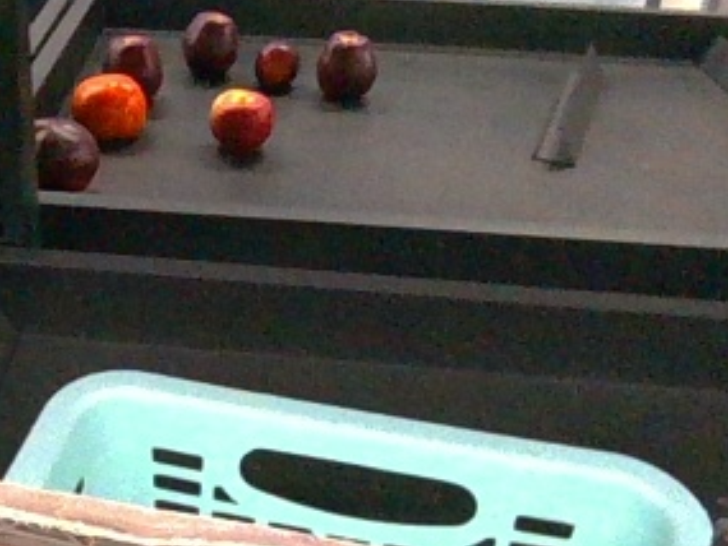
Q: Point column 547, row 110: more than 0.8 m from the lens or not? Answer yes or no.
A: Yes.
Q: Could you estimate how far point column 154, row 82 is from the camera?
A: Around 136.3 cm.
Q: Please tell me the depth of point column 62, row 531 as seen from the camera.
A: The camera is 24.4 cm from point column 62, row 531.
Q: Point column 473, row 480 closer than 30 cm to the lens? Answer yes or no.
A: No.
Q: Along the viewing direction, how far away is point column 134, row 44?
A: Around 134.9 cm.
